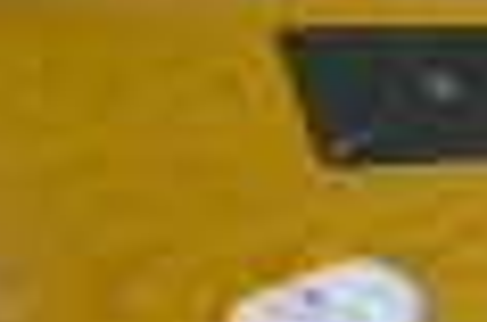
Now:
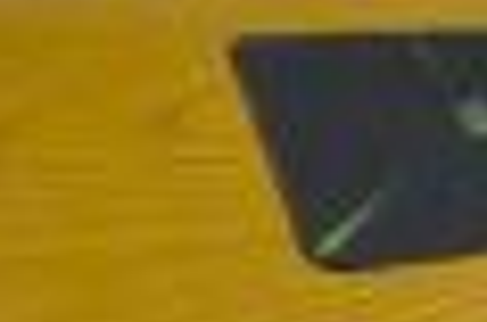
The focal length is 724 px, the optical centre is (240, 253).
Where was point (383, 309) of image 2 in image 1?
[363, 187]
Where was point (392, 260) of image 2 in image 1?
[375, 161]
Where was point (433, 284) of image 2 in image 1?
[396, 176]
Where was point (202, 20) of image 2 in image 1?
[253, 13]
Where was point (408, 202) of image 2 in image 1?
[386, 131]
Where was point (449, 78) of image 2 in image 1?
[427, 58]
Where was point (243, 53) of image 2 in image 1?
[283, 36]
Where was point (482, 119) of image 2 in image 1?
[445, 86]
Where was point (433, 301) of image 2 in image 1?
[395, 185]
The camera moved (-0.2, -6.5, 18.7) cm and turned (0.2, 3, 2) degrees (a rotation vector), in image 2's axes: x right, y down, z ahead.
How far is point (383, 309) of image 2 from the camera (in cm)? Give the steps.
Same point in image 1: (363, 187)
Lens distortion: small
With the camera's turn undone = (363, 187) rotated by (-0.2, -3, -2) degrees = (322, 186)
Parallax in y = 186 − 309 = -123 px
Pixels from centre = 186 − 253 = -67 px
Depth = (focal length × move down − pixels from centre × move ahead) / parallax = (724 × (-6.5) − (-67) × 18.7) / (-123) = (-4706 − (-1252.9)) / (-123) = -3453.1 / (-123) = 28.1 cm
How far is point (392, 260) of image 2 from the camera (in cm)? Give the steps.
Same point in image 1: (375, 161)
Lens distortion: small
With the camera's turn undone = (375, 161) rotated by (-0.2, -3, -2) degrees = (333, 160)
Parallax in y = 160 − 260 = -100 px
Pixels from centre = 160 − 253 = -93 px
Depth = (focal length × move down − pixels from centre × move ahead) / parallax = (724 × (-6.5) − (-93) × 18.7) / (-100) = (-4706 − (-1739.1)) / (-100) = -2966.9 / (-100) = 29.7 cm
